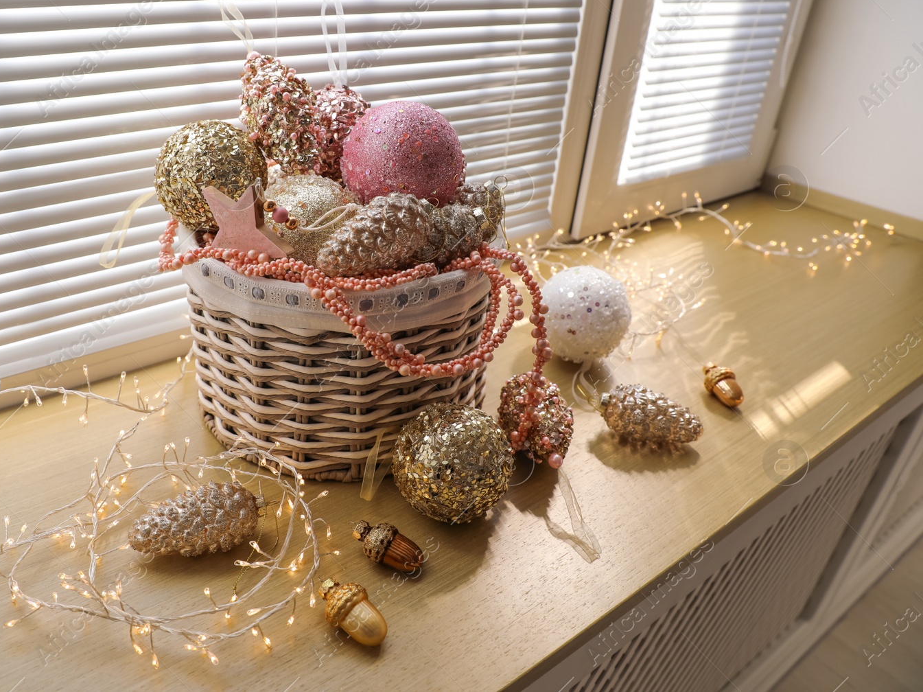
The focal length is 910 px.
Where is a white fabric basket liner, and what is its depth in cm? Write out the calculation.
Position in the image: (316, 314)
Edge pixels: (189, 285), (476, 301)
Size in pixels = √((476 - 189)² + (301 - 285)²) = 287 px
Real size ≈ 19.1 cm
Distance = focal length × real size / size in pixels = 910 × 19.1 / 287 = 60.6 cm
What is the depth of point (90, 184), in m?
0.735
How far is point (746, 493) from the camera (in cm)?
70.9
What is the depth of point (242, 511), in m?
0.617
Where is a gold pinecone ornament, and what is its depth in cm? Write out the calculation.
Position in the image: (198, 521)
Edge pixels: (130, 538), (262, 505)
Size in pixels = √((262 - 130)² + (538 - 505)²) = 136 px
Real size ≈ 9.0 cm
Distance = focal length × real size / size in pixels = 910 × 9.0 / 136 = 60.2 cm
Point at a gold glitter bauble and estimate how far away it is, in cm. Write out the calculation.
Position in the image: (452, 463)
Edge pixels: (405, 425), (499, 499)
Size in pixels = √((499 - 405)² + (499 - 425)²) = 120 px
Real size ≈ 8.0 cm
Distance = focal length × real size / size in pixels = 910 × 8.0 / 120 = 60.7 cm
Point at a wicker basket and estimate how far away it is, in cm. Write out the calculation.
Position in the image: (324, 365)
Edge pixels: (197, 369), (483, 367)
Size in pixels = √((483 - 197)² + (369 - 367)²) = 286 px
Real size ≈ 19.9 cm
Distance = focal length × real size / size in pixels = 910 × 19.9 / 286 = 63.3 cm
